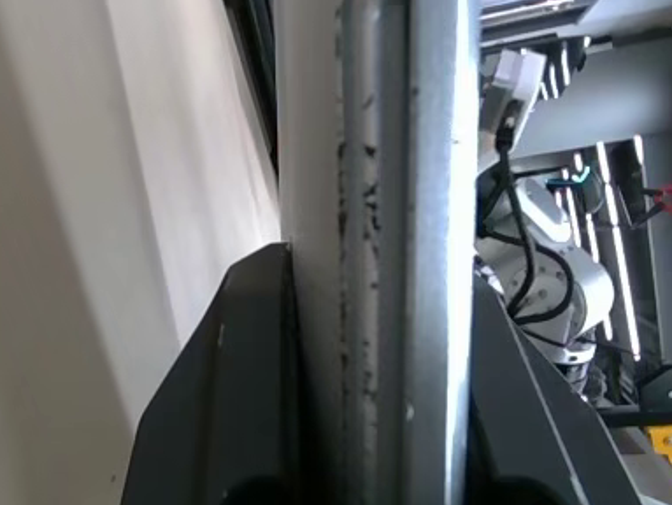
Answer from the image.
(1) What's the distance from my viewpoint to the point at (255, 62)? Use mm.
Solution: About 389 mm
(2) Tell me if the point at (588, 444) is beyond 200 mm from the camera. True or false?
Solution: False
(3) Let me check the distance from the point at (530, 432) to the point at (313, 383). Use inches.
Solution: About 0.8 in
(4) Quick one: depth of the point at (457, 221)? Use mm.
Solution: About 60 mm
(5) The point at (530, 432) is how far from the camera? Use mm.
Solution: About 66 mm
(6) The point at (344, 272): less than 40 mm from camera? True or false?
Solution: False
